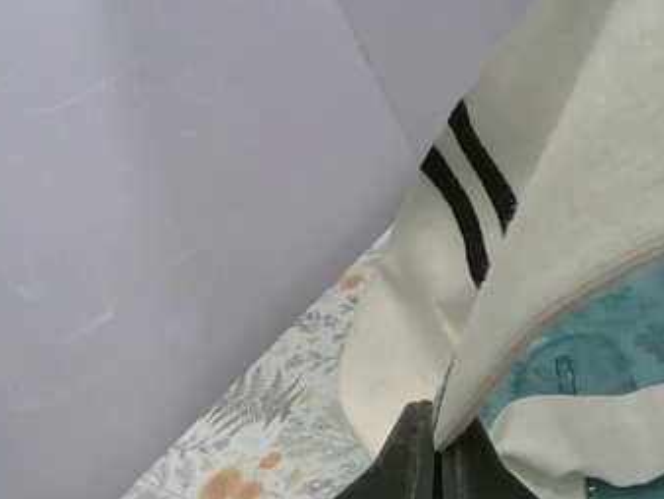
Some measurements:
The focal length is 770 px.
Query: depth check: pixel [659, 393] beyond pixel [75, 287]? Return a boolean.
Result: false
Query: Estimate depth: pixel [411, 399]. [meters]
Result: around 0.149 m
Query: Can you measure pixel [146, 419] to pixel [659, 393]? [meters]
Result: around 0.564 m
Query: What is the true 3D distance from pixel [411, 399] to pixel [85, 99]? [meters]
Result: around 0.735 m
